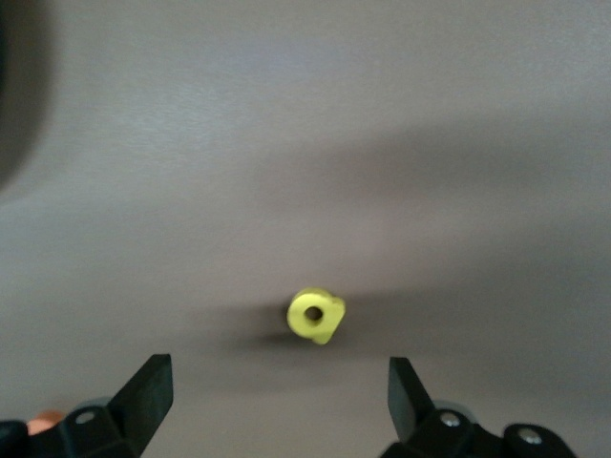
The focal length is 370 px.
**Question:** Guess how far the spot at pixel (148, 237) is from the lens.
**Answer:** 0.190 m or so.

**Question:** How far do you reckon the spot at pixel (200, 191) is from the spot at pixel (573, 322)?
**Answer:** ~0.194 m

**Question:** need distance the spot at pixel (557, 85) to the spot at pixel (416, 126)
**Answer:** 0.060 m or so.

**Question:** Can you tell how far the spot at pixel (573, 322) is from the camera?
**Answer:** About 0.179 m from the camera.

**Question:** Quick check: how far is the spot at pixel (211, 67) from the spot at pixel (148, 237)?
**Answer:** Just about 0.090 m.

